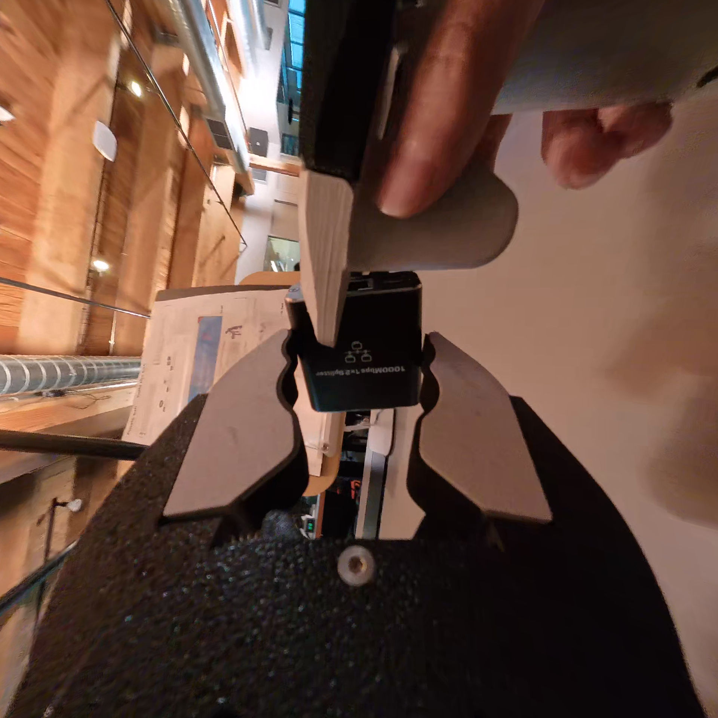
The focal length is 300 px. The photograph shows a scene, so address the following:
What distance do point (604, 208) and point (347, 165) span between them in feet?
0.51

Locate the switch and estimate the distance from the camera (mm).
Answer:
[369, 373], 129 mm

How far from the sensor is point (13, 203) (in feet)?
8.17

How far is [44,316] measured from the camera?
8.843ft

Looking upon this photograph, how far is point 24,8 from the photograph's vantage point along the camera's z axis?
2.37 m

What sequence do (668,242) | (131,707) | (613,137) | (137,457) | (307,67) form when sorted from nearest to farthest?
(131,707)
(307,67)
(613,137)
(668,242)
(137,457)

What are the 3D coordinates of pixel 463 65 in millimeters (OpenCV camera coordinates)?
(22, -61, 63)

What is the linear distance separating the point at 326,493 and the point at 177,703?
6.516 feet

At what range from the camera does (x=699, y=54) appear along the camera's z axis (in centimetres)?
7.2

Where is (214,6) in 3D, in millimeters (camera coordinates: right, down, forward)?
(-2307, -5640, 4821)

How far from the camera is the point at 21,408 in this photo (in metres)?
2.21

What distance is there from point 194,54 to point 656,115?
5399mm

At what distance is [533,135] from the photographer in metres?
0.22

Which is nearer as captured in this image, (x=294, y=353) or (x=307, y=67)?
(x=307, y=67)

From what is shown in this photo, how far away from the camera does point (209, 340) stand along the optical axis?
53.4 centimetres

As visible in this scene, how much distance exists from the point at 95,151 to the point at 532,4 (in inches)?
162.15

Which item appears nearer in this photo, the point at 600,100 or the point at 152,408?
the point at 600,100

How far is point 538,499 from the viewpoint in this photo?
0.206ft
